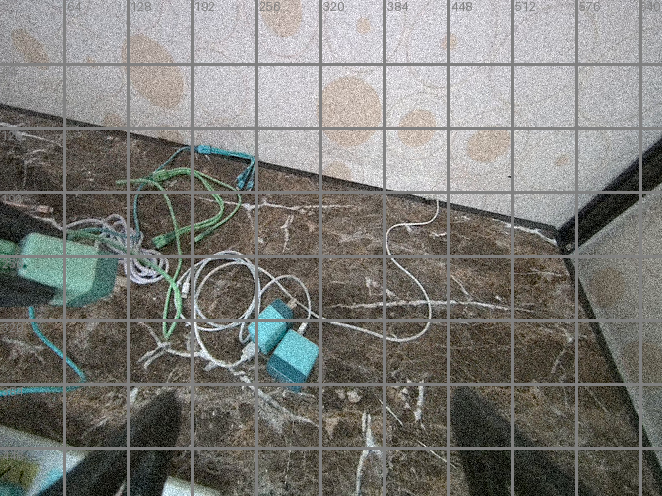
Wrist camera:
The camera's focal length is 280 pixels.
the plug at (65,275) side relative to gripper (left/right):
left
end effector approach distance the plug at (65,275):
6.9 cm
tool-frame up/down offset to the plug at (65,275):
up by 0.5 cm
